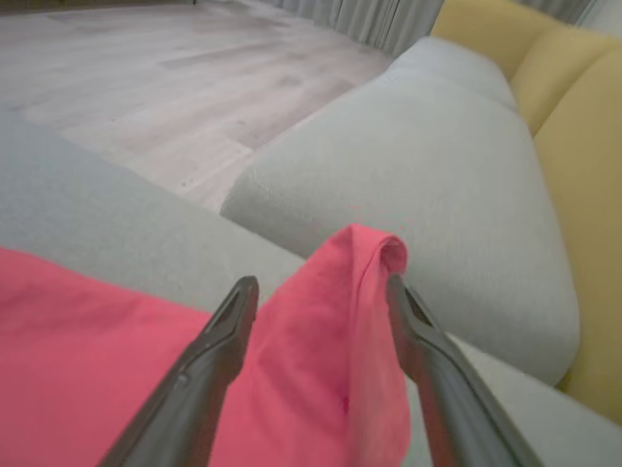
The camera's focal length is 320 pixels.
<question>Report the depth value at the spot at pixel (566, 443).</question>
<answer>It's 24.2 centimetres away.</answer>
<question>I want to know how far the spot at pixel (560, 359) is from the camera.</question>
<answer>I'd estimate 40.3 centimetres.</answer>
<question>What's the additional depth of the spot at pixel (182, 236) compared with the spot at pixel (188, 424)?</question>
<answer>The spot at pixel (182, 236) sits 24.3 centimetres further back.</answer>
<question>hey which is further back, the spot at pixel (289, 199) or the spot at pixel (238, 140)</question>
<answer>The spot at pixel (238, 140), I'd say.</answer>
